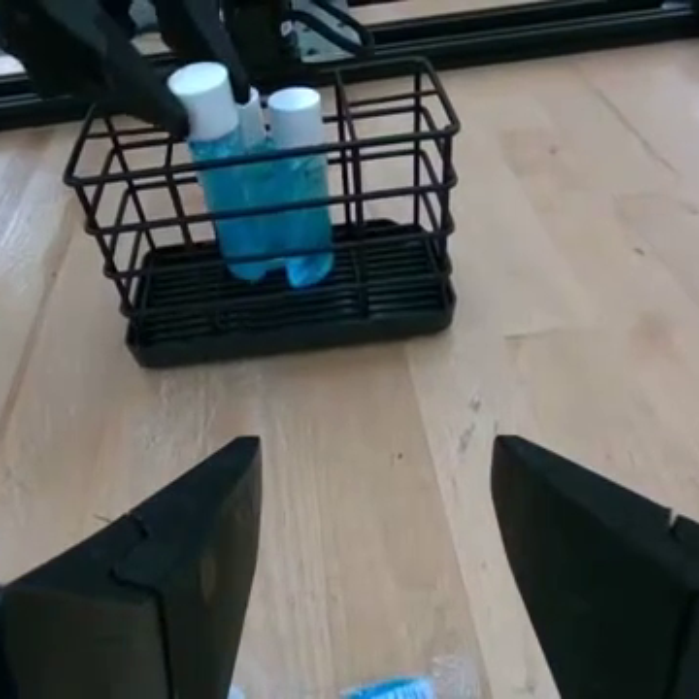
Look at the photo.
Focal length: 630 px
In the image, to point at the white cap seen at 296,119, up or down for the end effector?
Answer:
up
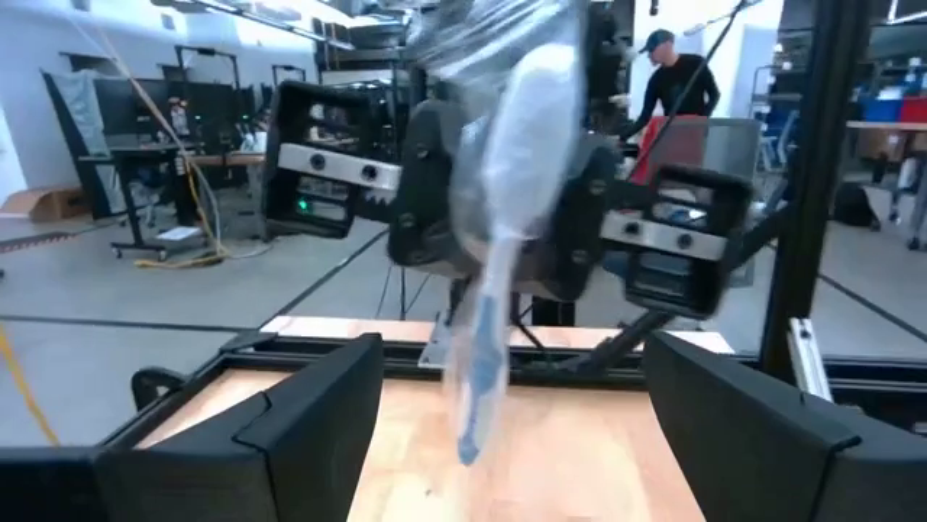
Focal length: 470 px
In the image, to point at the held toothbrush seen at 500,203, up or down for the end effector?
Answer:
up
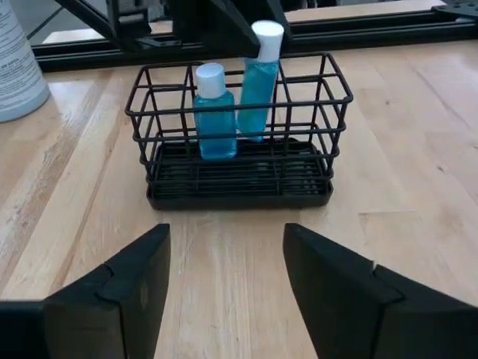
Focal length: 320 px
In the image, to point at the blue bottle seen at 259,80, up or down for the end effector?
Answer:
up
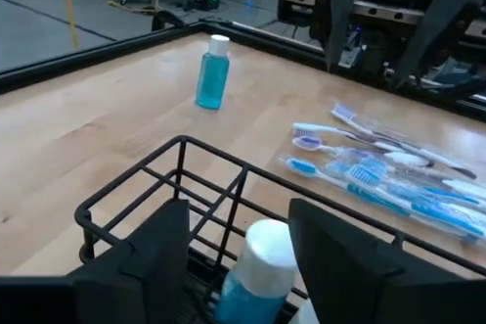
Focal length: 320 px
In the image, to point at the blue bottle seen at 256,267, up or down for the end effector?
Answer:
down
